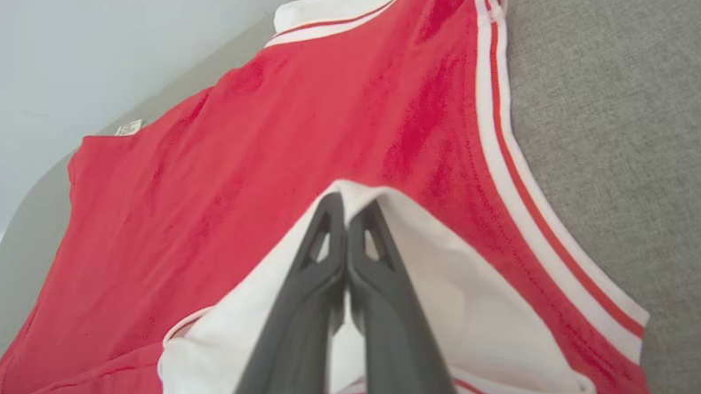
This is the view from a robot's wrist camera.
1. nearer the camera? the point at 89,154 or the point at 661,362
The point at 661,362.
2. How much distance separates the camera from the point at 656,65, in m?
0.16 meters.
3. Along the viewing direction, how far away is the point at 27,93, in m?
0.68 meters.
4. Distance of the point at 89,154 relative to the point at 27,93, in m?
0.37 meters.
5. Determine whether the point at 232,203 is positioned at a distance of less than 0.2 meters from the camera. Answer yes or no.
No.
6. Estimate the distance that separates the point at 309,116 and the point at 232,203. Answer in m.
0.07 meters.
7. Say the depth of the point at 309,116. Answer in m.
0.26 meters.
